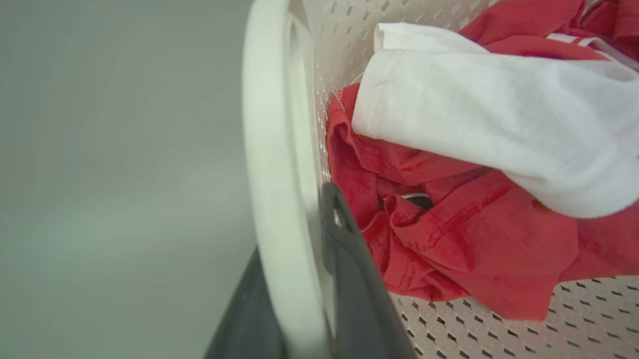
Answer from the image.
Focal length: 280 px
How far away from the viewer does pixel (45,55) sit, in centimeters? 33.3
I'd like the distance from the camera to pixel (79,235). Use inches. 13.0
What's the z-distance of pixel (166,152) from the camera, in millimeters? 344
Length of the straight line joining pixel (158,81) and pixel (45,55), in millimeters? 151
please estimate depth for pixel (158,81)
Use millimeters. 349
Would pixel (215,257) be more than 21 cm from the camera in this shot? yes
